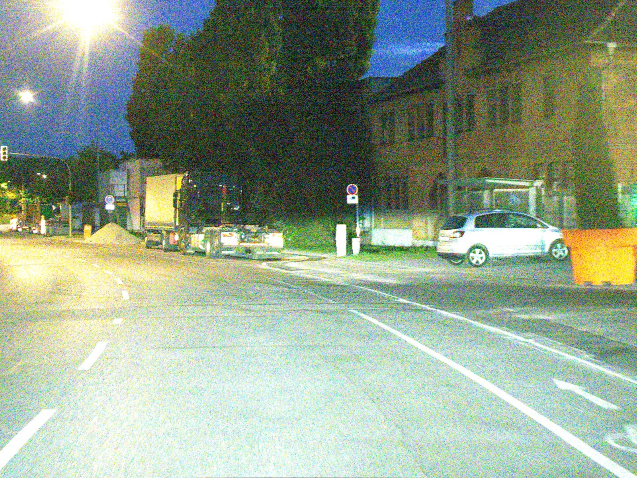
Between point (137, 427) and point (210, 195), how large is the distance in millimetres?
50245

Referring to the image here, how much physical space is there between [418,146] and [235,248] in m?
11.0

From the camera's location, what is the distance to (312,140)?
2621 inches

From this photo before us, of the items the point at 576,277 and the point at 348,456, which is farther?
the point at 576,277

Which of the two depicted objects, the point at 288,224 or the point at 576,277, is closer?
the point at 576,277

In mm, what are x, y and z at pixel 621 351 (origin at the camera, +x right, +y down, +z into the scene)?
(3473, 1282, 15710)

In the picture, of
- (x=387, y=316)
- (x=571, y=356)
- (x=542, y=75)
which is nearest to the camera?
(x=571, y=356)

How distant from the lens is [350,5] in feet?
214

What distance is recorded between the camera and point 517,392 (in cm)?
1226

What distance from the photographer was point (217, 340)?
17.2 metres

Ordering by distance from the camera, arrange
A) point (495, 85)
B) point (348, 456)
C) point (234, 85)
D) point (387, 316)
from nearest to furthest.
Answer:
point (348, 456)
point (387, 316)
point (495, 85)
point (234, 85)

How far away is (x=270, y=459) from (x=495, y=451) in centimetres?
153

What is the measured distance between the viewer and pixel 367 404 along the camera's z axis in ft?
36.7

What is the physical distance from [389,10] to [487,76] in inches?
591

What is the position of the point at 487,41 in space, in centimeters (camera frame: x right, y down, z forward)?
(655, -760, 5297)

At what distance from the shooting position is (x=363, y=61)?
66.1 m

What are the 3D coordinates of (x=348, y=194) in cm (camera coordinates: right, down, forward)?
(137, -202, 6202)

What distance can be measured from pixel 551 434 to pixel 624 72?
3566 centimetres

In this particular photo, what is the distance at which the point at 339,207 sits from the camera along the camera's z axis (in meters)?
61.9

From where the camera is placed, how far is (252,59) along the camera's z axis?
74.1 metres

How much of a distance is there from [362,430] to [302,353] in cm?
564

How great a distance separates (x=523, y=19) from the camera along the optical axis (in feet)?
191

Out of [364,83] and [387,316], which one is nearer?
[387,316]
